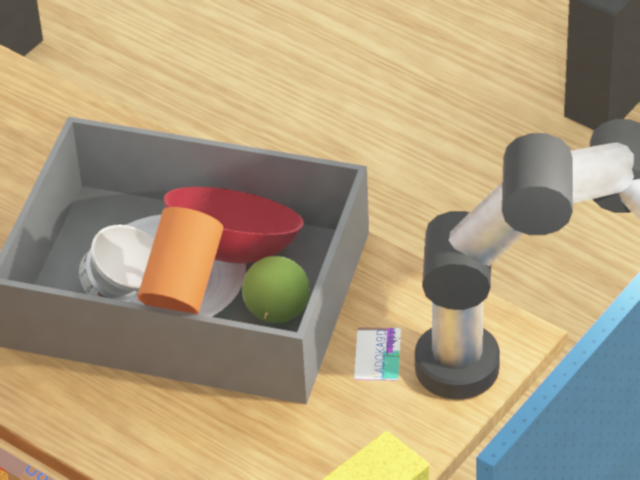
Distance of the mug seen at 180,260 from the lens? 296 centimetres
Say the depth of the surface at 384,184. 429 centimetres
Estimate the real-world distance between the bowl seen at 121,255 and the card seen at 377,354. 34 centimetres
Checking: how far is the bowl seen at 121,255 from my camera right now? 312 centimetres
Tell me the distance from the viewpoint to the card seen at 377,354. 309 centimetres
